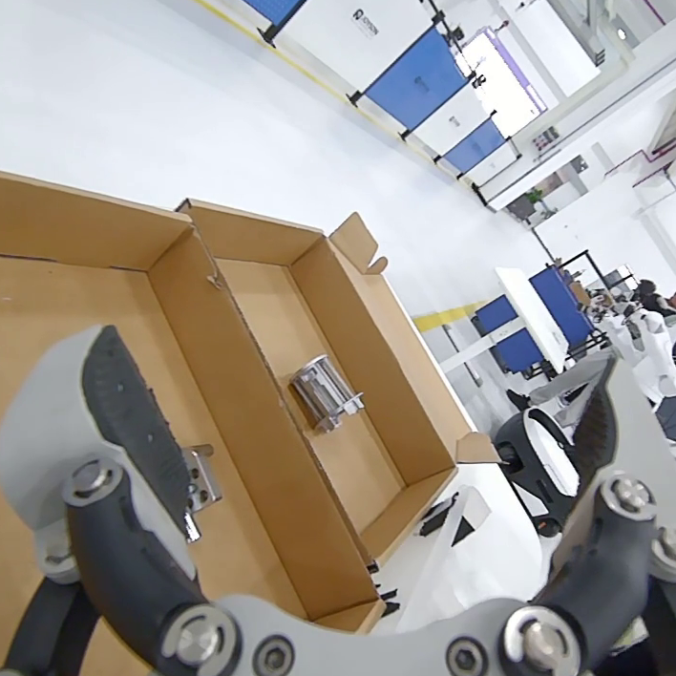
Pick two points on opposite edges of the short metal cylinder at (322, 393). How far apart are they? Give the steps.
Real size ≈ 6.0 cm
Edges: (302, 367), (340, 417)
Size in pixels = √((340 − 302)² + (417 − 367)²) = 63 px
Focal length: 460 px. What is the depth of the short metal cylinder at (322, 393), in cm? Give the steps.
Distance from the camera = focal length × real size ÷ size in pixels = 460 × 6.0 ÷ 63 = 43.8 cm
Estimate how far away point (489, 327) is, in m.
3.382
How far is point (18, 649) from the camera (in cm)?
7.1
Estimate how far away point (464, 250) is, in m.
4.598
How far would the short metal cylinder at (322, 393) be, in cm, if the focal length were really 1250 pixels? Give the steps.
Distance from the camera = focal length × real size ÷ size in pixels = 1250 × 6.0 ÷ 63 = 119.0 cm
